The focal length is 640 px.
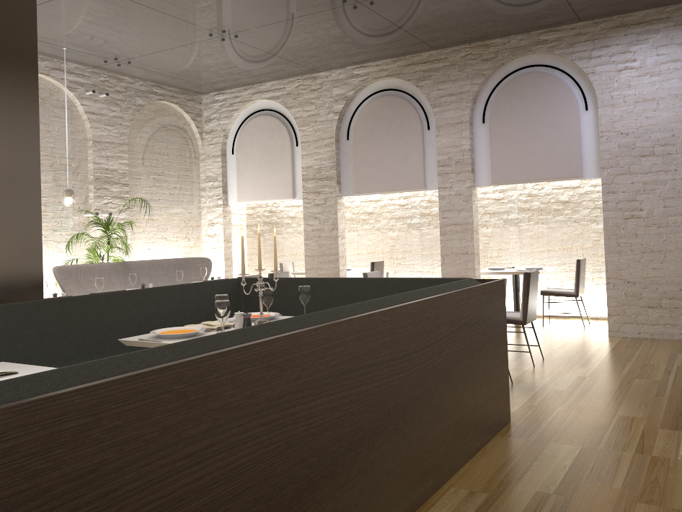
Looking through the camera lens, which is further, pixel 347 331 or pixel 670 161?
pixel 670 161

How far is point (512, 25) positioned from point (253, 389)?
702 cm

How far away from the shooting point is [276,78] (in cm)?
1001

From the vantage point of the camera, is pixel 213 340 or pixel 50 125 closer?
pixel 213 340

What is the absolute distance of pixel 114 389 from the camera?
159cm

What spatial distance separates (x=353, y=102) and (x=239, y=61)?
1.79 m

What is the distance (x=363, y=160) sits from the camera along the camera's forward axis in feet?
31.1

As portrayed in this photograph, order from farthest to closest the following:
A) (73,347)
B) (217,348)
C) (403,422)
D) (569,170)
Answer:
1. (569,170)
2. (73,347)
3. (403,422)
4. (217,348)

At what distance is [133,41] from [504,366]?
20.3 ft

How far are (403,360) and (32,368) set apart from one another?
67.1 inches

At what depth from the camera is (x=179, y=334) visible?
3665 millimetres

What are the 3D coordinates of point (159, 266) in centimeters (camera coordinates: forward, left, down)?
(880, 249, 14)

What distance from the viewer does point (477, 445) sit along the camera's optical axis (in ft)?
12.7

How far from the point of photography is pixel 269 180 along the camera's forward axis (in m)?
10.4

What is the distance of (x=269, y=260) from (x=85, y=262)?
402 centimetres

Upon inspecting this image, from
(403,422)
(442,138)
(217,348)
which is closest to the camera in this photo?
(217,348)

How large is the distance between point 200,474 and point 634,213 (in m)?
7.00

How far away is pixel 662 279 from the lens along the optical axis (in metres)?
7.43

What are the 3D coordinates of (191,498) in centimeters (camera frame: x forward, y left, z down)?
(181, 41, 67)

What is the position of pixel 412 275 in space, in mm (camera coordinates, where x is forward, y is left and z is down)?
(10696, -1186, 316)

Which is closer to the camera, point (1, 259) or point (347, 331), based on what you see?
point (347, 331)

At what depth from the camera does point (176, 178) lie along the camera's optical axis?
403 inches

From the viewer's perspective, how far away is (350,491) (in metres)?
2.57
